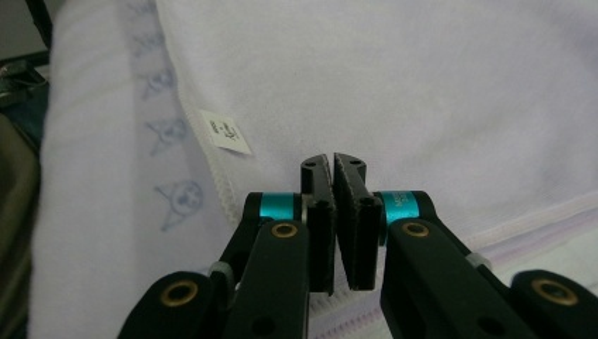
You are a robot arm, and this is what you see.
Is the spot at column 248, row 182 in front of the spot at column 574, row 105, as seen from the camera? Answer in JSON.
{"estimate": true}
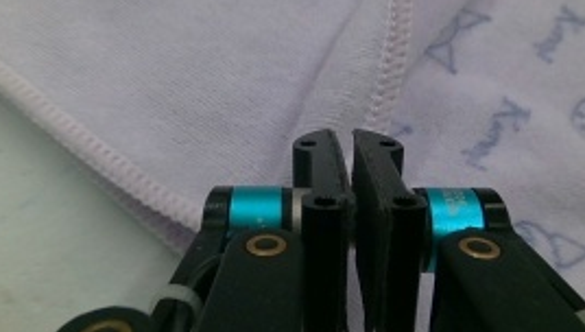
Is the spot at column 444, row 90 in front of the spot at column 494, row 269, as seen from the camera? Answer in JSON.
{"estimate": false}
